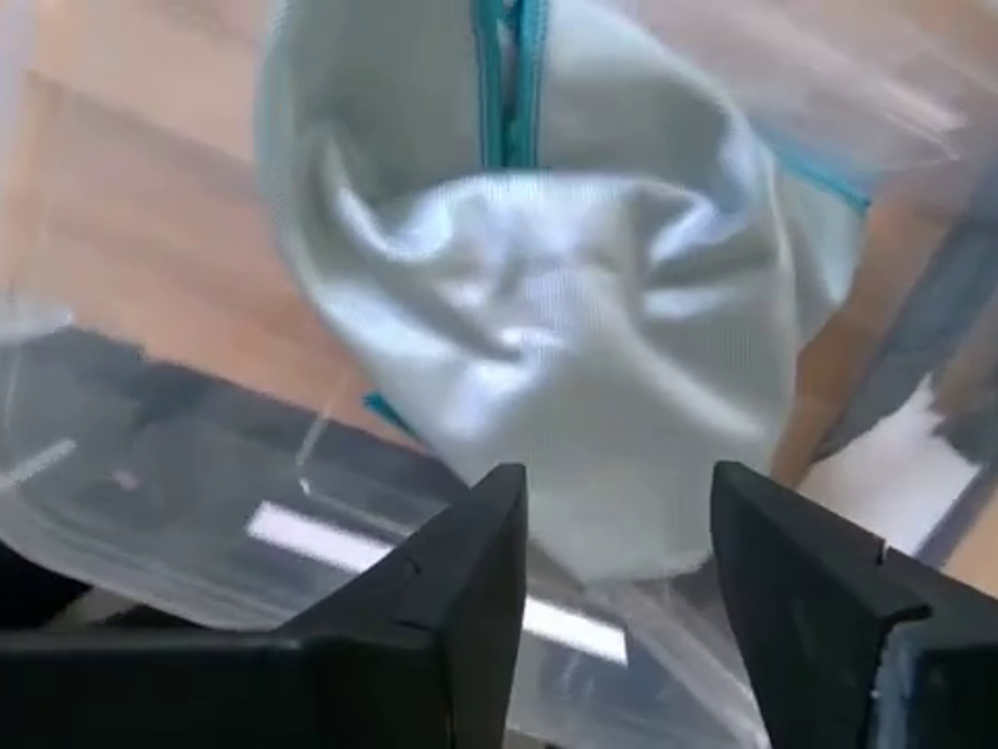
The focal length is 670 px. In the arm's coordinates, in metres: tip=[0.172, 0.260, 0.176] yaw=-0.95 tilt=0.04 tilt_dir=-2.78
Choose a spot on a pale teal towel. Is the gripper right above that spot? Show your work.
Pale teal towel: pixel (531, 313)
Spot straight below the gripper: (608, 322)
Offset right in the picture ~ -0.022 m
Offset up in the picture ~ 0.002 m
Picture right, in the arm's axes = (cos(yaw), sin(yaw)) = (cos(-0.95), sin(-0.95)) = (0.582, -0.813)
Picture up, in the arm's axes = (-sin(yaw), cos(yaw)) = (0.813, 0.582)
Move = offset right * picture right + offset up * picture up = -0.022 * (0.582, -0.813) + 0.002 * (0.813, 0.582) = (-0.011, 0.019) m
New position = tip + move = (0.172, 0.260) + (-0.011, 0.019) = (0.161, 0.279) m
Length of the move = sqrt((-0.011)**2 + 0.019**2) = 0.022 m
Lined up (within 0.02 m)? 0.022 >= 0.02, so no
